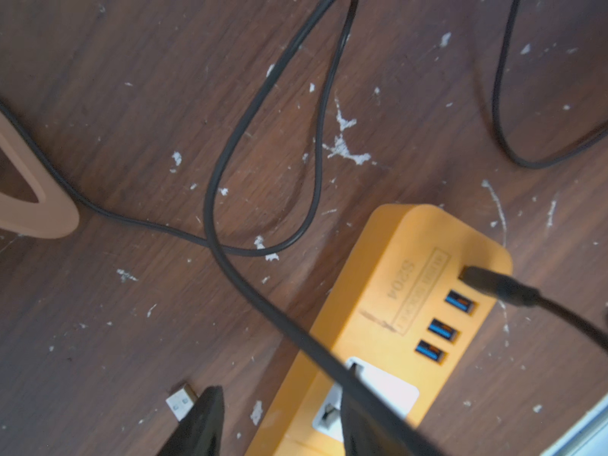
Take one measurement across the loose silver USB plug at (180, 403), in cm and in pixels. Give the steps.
Physical span: about 1.5 cm
Endpoints: (171, 411), (194, 391)
Span in pixels = sqrt((194 - 171)^2 + (411 - 391)^2) = 30 px
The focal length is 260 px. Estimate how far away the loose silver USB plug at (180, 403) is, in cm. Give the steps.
Depth = focal length * physical span / span in pixels = 260 * 1.5 / 30 = 13.0 cm
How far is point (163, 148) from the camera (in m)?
0.126
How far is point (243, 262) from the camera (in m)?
0.131
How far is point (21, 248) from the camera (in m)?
0.126
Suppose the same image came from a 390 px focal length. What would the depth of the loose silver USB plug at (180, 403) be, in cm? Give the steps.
Depth = focal length * physical span / span in pixels = 390 * 1.5 / 30 = 19.5 cm
